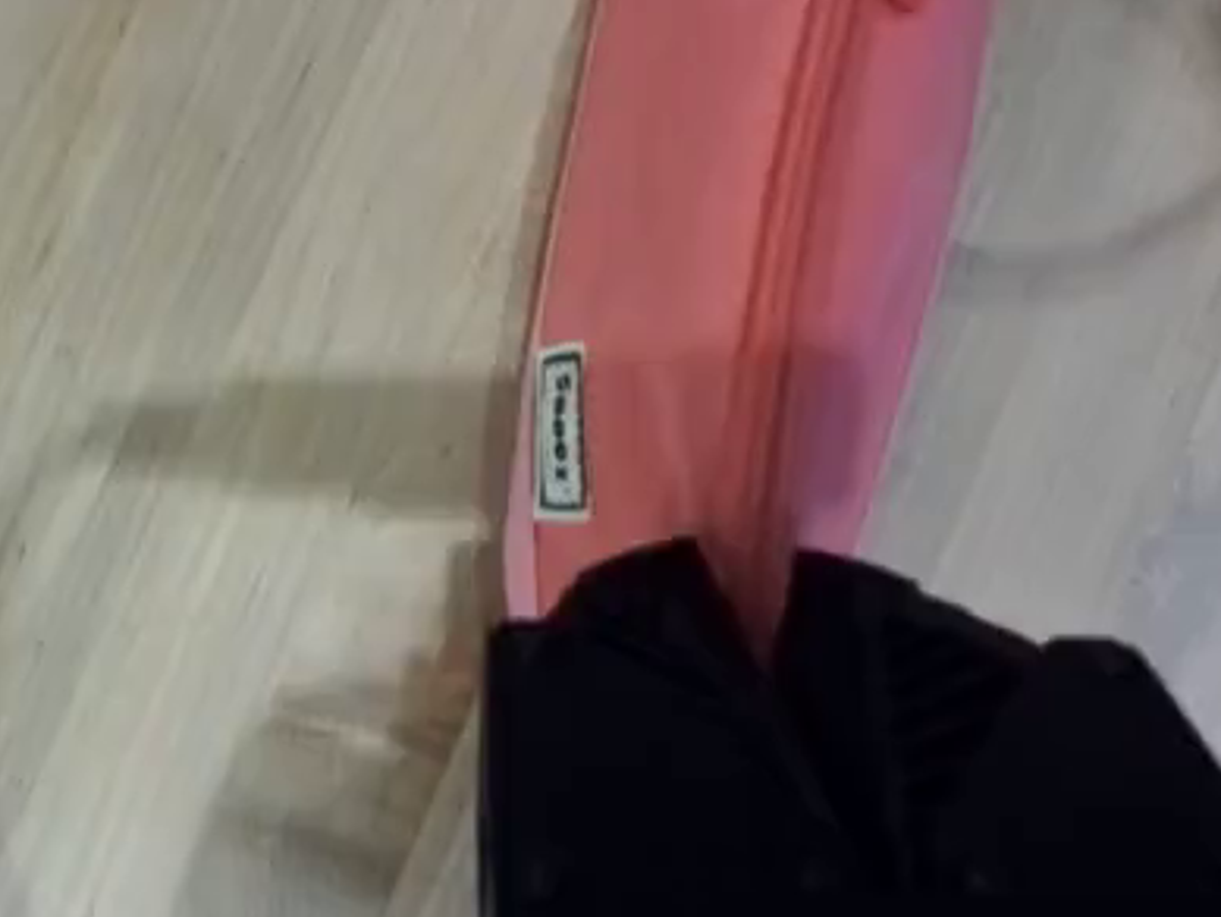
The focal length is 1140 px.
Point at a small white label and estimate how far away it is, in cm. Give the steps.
Pixel: (560, 431)
Edge pixels: (557, 347), (561, 522)
Apparent size = √((561 - 557)² + (522 - 347)²) = 175 px
Physical size ≈ 3.3 cm
Depth = focal length · physical size / apparent size = 1140 · 3.3 / 175 = 21.5 cm
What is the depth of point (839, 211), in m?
0.185
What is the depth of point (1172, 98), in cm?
28.7
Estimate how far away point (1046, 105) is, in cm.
28.7
